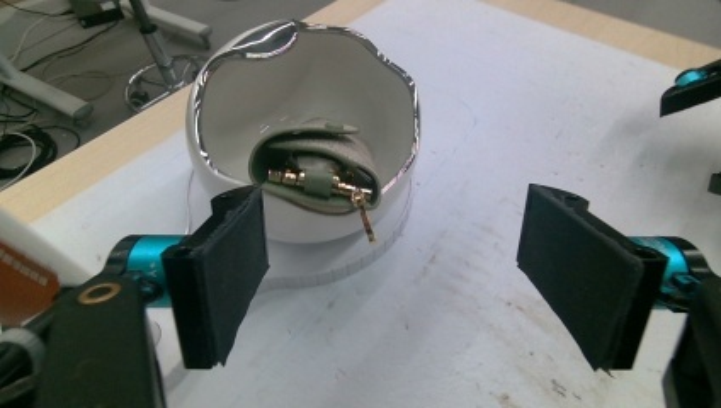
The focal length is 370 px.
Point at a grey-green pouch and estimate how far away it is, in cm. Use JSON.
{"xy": [312, 165], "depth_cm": 17.0}
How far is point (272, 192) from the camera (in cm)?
17.2
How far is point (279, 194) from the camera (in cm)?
17.1
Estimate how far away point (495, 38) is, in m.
0.419
